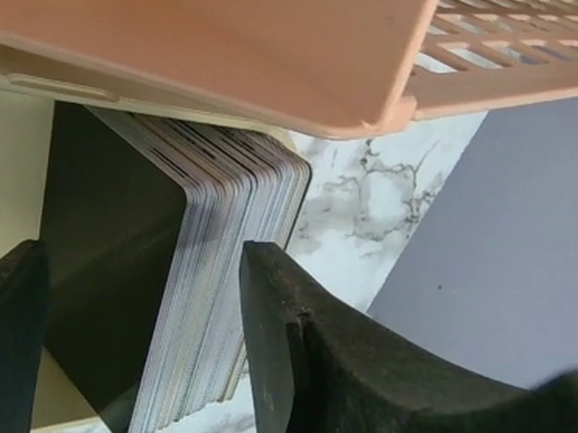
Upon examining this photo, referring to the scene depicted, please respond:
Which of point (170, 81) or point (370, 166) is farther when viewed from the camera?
point (370, 166)

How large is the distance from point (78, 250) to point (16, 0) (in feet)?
0.251

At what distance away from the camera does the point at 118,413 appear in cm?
18.0

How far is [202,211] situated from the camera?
0.148 meters

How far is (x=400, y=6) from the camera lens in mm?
112

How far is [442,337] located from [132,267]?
1.000 ft

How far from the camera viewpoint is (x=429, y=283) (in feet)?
1.427

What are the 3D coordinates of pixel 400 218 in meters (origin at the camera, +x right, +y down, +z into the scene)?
(0.055, 0.000, 0.360)

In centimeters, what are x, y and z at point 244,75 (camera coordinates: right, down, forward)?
(-0.8, -2.6, 12.4)

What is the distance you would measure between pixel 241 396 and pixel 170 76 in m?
0.269

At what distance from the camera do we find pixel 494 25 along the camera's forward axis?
20.9 centimetres

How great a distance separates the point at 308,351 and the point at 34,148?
11.8 centimetres

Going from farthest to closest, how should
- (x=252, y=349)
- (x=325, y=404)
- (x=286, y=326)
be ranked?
(x=252, y=349), (x=286, y=326), (x=325, y=404)

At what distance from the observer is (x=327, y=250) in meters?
0.329

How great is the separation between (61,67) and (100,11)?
1.9 cm

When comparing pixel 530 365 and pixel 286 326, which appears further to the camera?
pixel 530 365

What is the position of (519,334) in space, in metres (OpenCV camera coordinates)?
(0.126, 0.065, 0.404)

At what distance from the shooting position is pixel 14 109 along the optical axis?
0.547 feet

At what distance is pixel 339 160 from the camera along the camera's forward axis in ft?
0.956

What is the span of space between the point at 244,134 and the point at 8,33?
0.240 feet

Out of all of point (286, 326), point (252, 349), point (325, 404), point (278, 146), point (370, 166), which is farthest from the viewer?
point (370, 166)

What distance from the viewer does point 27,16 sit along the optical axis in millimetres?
117

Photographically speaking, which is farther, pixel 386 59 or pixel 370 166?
pixel 370 166
